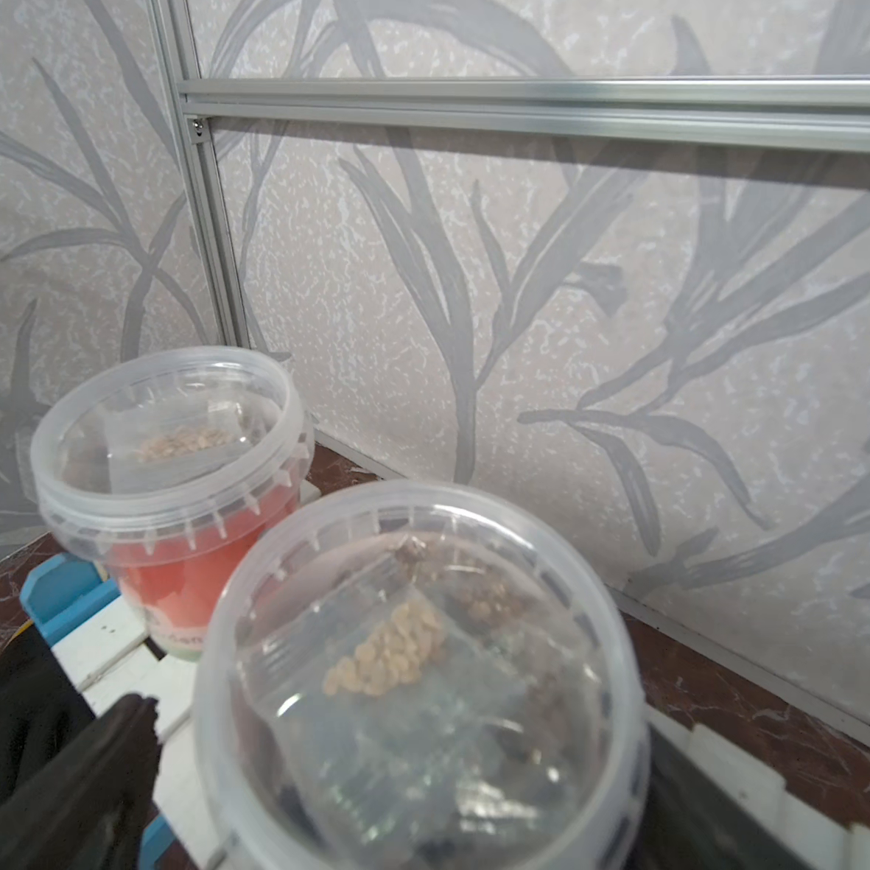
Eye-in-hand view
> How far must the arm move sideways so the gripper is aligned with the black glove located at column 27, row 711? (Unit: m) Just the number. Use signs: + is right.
-0.273
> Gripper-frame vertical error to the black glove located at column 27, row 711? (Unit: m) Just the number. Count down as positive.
0.275
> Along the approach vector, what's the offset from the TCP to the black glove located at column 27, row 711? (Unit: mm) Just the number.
196
